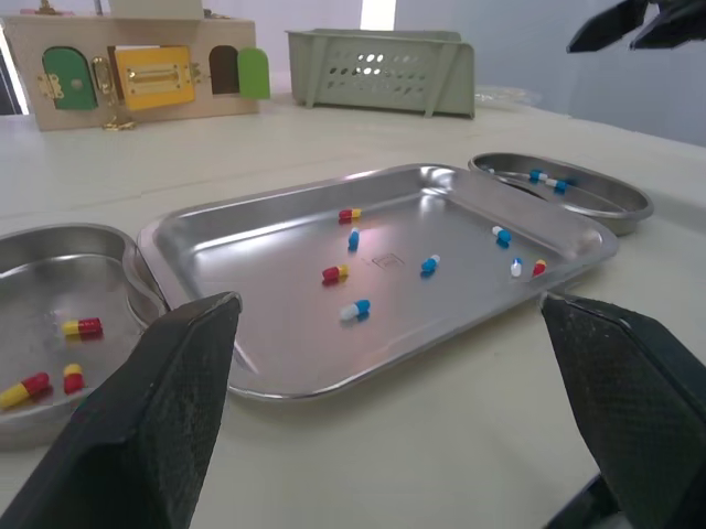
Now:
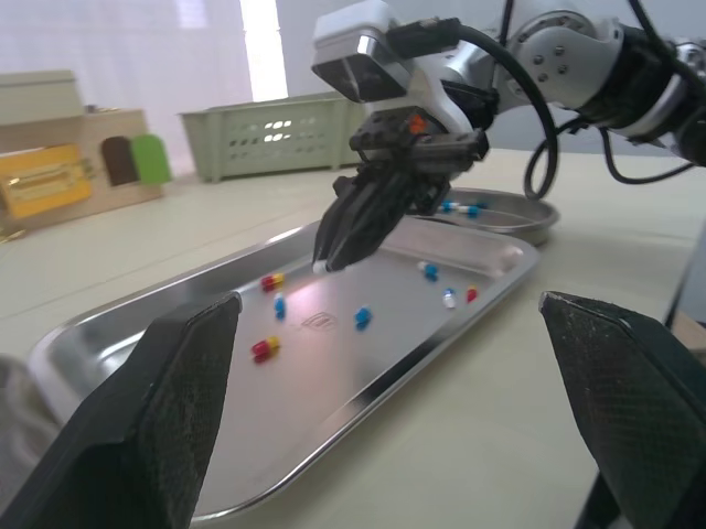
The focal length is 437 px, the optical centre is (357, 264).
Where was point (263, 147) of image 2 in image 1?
[361, 79]
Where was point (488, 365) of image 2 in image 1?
[538, 337]
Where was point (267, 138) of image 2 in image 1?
[367, 71]
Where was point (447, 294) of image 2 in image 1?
[514, 263]
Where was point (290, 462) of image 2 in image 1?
[346, 373]
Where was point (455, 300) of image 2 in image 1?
[520, 270]
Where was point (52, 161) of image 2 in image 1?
[166, 61]
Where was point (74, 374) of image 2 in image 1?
[172, 259]
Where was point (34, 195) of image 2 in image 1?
[147, 91]
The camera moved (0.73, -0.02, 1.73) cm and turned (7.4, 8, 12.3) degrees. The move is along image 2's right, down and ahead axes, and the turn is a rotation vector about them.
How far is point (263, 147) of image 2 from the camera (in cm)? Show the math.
Same point in image 1: (361, 79)
Lens distortion: small
Corrected for the turn = (361, 79) rotated by (-7.4, -8, -12.3) degrees = (269, 150)
Shift in x = 269 - 263 = 6 px, too small to triangulate
Estimated depth ≈ 71.8 cm
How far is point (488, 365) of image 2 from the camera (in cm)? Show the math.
Same point in image 1: (538, 337)
Lens distortion: small
Corrected for the turn = (538, 337) rotated by (-7.4, -8, -12.3) degrees = (491, 358)
Shift in y = 358 - 365 = -7 px, too small to triangulate
Estimated depth ≈ 22.8 cm
